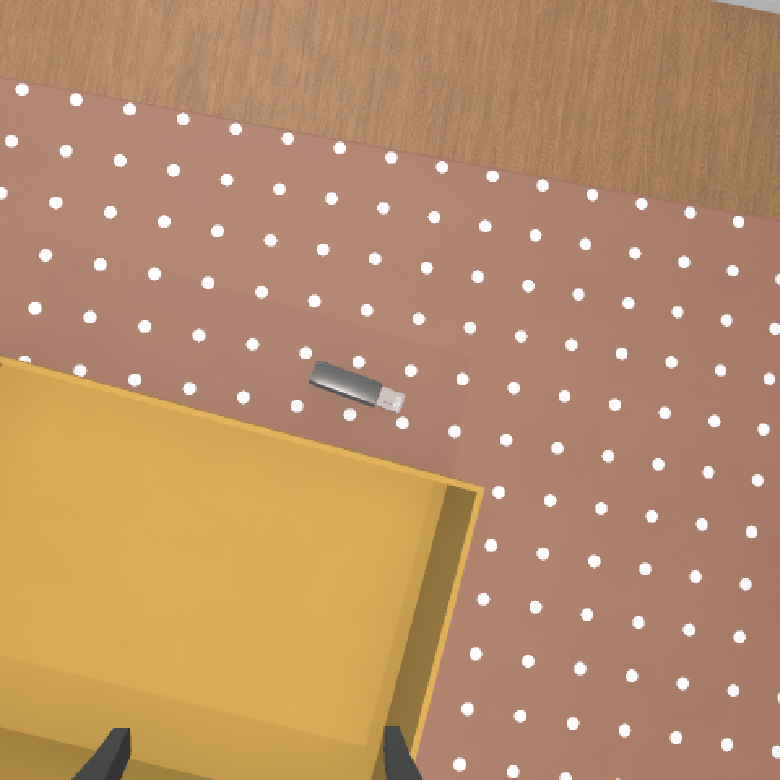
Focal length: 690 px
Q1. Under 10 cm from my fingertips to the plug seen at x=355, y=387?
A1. no

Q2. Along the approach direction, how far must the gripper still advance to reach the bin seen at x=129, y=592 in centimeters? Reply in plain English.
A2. Approximately 24 cm.

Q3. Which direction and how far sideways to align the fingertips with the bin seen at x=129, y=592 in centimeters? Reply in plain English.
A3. Close to 10 cm left.

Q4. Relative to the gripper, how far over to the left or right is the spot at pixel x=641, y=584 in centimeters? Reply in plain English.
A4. Roughly 20 cm right for the spot at pixel x=641, y=584.

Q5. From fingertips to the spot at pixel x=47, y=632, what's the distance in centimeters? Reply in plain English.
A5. About 30 cm from the spot at pixel x=47, y=632.

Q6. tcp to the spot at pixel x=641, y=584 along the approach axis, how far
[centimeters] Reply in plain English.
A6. 26 cm or so.

